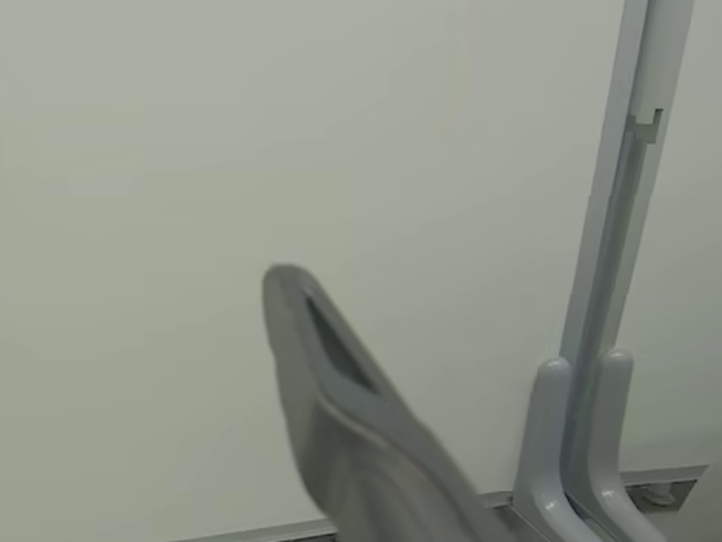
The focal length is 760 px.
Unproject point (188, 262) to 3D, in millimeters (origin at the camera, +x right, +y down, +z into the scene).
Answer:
(-149, -7, 655)

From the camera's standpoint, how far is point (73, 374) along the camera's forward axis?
2.102ft

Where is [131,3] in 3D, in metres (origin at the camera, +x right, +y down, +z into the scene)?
(-0.173, -0.210, 0.556)

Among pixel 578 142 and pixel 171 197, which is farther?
pixel 578 142

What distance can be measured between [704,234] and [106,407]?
654 millimetres

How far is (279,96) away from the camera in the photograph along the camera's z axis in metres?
0.64

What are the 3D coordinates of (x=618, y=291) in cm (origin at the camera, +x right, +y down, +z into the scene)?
(26.1, 2.0, 89.3)

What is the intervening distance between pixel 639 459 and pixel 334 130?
1.925 ft

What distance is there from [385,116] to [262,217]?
141 millimetres

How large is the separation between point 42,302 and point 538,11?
1.676ft

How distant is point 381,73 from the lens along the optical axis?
67.6 cm

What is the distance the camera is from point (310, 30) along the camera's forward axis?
2.076 feet

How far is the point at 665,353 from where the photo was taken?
95.9cm

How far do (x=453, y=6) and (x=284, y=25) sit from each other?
0.16 metres

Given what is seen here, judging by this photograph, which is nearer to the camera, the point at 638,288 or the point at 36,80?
the point at 36,80

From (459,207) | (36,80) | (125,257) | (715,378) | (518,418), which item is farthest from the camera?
(715,378)

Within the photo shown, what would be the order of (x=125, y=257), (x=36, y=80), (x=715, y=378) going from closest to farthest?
1. (x=36, y=80)
2. (x=125, y=257)
3. (x=715, y=378)

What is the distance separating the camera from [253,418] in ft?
2.44

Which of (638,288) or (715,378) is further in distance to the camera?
(715,378)

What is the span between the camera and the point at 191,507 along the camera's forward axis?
74.9cm

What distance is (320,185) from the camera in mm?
688

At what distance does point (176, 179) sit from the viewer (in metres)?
0.62

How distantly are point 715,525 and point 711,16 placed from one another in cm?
47.7
